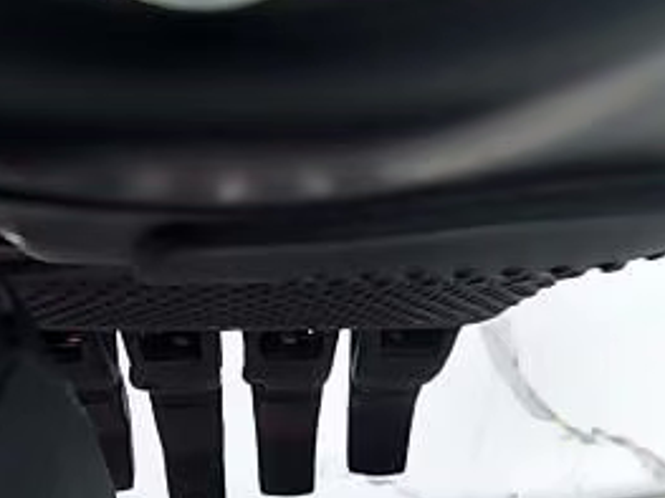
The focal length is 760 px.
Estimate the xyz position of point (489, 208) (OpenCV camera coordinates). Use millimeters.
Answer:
(13, -3, 68)

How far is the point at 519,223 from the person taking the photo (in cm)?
7.0

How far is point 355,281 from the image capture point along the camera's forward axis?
3.33 inches

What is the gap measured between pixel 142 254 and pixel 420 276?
32mm

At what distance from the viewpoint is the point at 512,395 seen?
1.635 feet

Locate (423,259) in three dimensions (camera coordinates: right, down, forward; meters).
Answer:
(0.009, 0.001, 0.074)

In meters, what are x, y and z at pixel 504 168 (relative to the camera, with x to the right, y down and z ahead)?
(0.014, -0.006, 0.066)

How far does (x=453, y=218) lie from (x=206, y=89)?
2.4 centimetres

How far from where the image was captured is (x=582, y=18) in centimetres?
5.8

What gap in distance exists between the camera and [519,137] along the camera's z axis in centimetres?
6.4

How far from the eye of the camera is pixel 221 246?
0.067 meters

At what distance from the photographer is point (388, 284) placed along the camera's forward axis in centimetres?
8.7

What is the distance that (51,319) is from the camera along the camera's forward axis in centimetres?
8.1

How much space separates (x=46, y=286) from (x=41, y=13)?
32mm

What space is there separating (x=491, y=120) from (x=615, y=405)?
46.9 centimetres

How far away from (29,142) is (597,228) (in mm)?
48

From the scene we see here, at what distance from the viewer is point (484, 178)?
6.6cm
